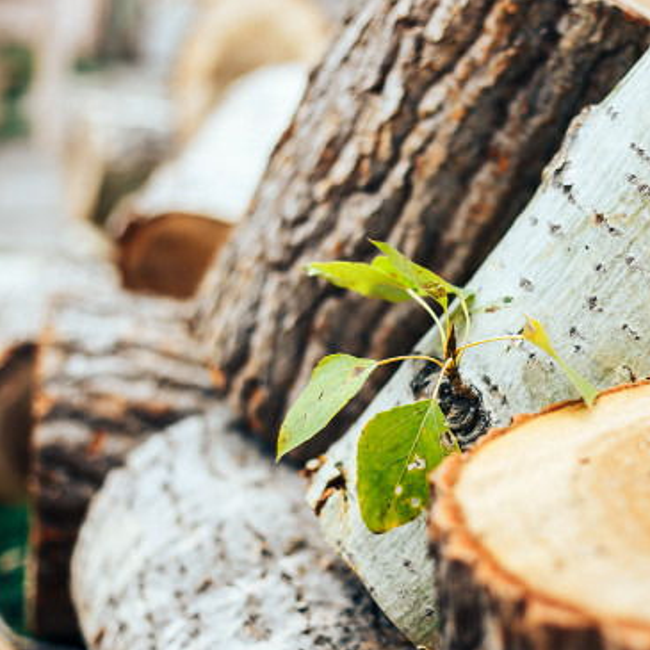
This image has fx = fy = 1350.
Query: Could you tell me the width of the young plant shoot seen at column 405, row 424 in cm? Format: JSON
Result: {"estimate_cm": 12.0}
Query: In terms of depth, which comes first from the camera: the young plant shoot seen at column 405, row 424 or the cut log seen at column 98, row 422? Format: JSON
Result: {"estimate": "young plant shoot"}
